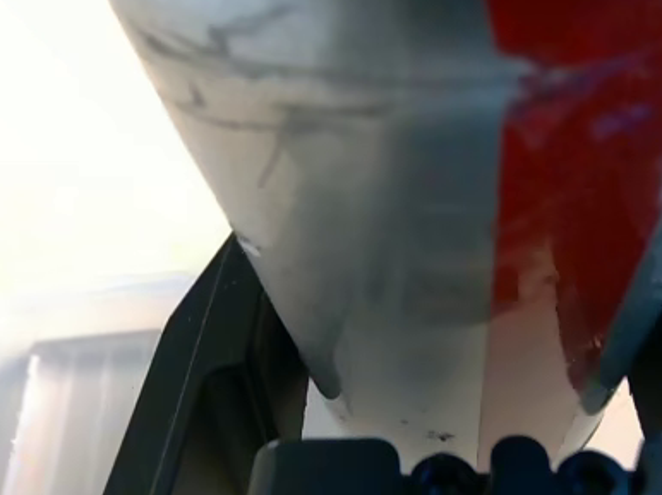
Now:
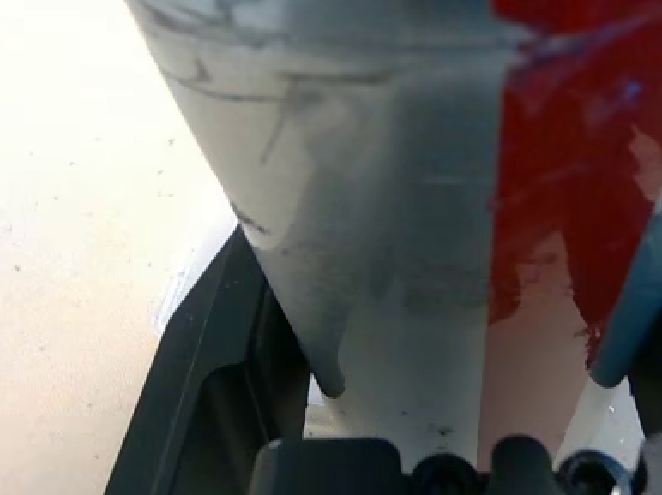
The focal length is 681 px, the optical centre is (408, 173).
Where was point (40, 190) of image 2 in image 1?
out of view
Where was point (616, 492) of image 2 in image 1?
on the gripper
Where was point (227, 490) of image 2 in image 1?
on the gripper
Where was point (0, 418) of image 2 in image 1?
out of view
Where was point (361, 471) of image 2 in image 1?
on the gripper
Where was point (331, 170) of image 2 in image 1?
moved
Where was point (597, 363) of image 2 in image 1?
on the gripper
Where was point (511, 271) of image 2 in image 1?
on the gripper
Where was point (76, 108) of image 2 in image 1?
out of view
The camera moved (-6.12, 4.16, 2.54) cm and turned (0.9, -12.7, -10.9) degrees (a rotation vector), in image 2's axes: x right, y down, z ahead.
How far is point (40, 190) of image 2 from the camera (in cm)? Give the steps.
Match in image 1: out of view, so can't triangulate
Depth: about 25.4 cm
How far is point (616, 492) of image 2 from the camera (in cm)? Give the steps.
Match in image 1: it moves with the camera, so can't triangulate
Depth: about 6.1 cm
